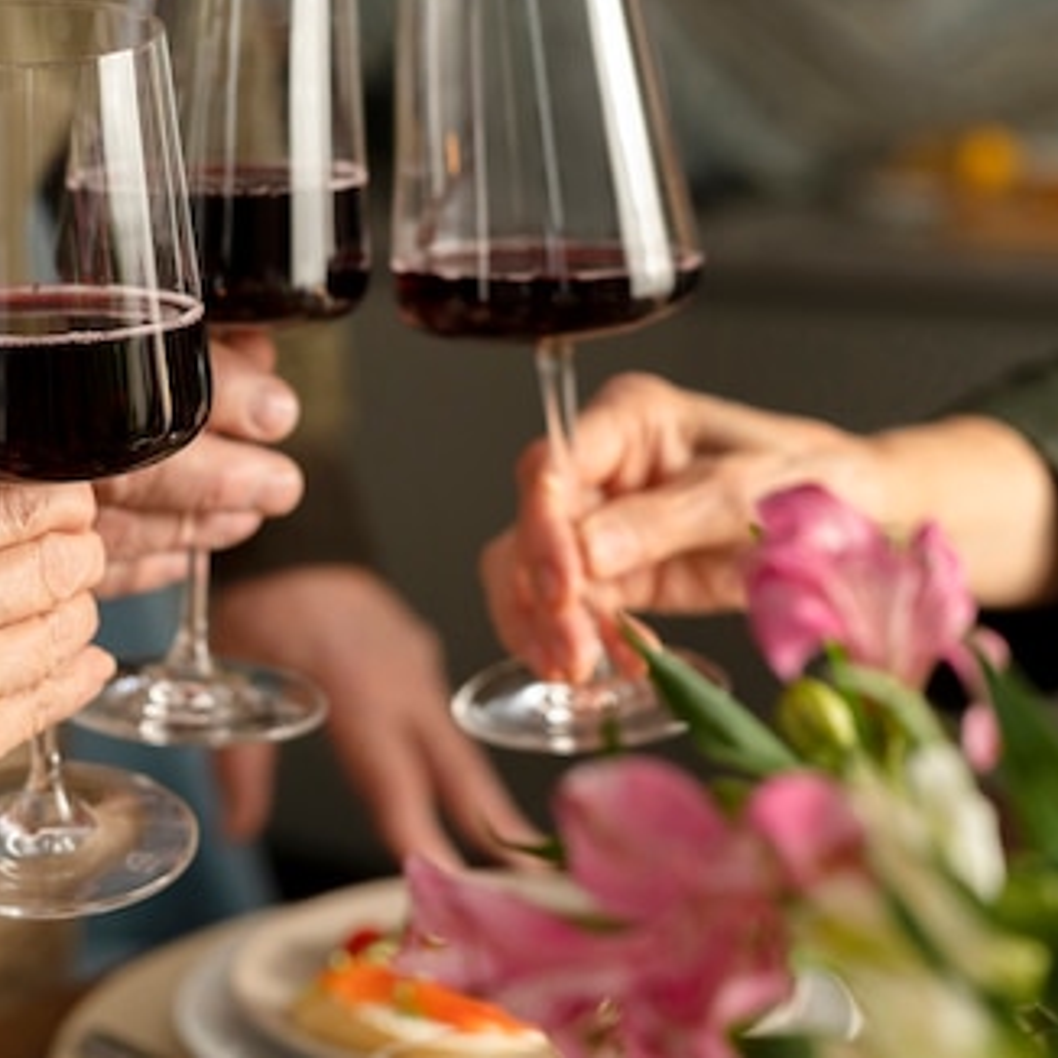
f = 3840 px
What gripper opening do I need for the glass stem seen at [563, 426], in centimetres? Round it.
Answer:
1 centimetre
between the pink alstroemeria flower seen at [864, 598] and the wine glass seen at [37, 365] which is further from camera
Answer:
the wine glass
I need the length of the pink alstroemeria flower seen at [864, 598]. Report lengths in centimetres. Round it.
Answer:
5 centimetres
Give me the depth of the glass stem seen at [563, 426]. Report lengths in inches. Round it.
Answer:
46 inches
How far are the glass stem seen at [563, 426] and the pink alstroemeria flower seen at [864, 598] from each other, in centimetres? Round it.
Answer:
48 centimetres
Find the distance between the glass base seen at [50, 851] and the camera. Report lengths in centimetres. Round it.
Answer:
100 centimetres
